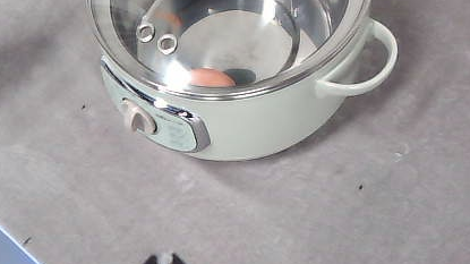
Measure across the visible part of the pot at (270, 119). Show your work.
Actual size ≈ 23.9 cm
Edges: (95, 30), (389, 30)
Apparent size = 389 − 95 = 294 px
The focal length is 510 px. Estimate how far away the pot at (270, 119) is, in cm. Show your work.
Distance = focal length × actual size / apparent size = 510 × 23.9 / 294 = 41.5 cm
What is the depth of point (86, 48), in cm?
60.0
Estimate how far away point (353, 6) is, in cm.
40.2
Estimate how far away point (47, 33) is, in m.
0.618
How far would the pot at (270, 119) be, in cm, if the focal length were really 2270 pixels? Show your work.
Distance = focal length × actual size / apparent size = 2270 × 23.9 / 294 = 184.5 cm
